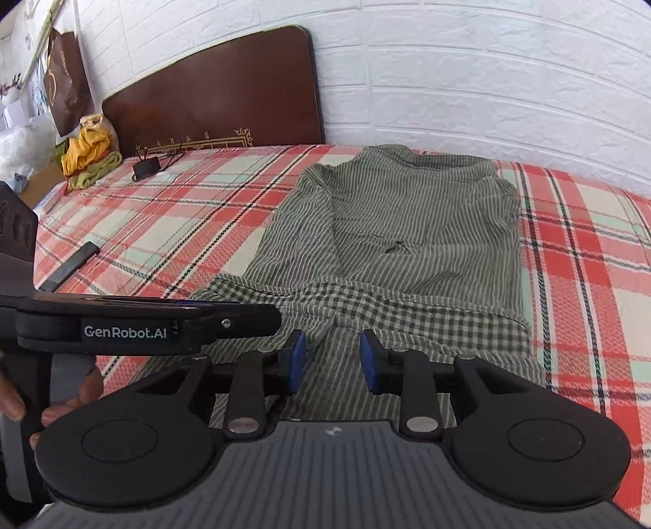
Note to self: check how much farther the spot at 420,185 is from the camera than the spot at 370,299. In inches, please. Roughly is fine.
6 in

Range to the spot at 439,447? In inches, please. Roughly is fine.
2 in

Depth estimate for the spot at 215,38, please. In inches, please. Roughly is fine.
19 in

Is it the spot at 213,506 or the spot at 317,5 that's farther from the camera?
The spot at 317,5

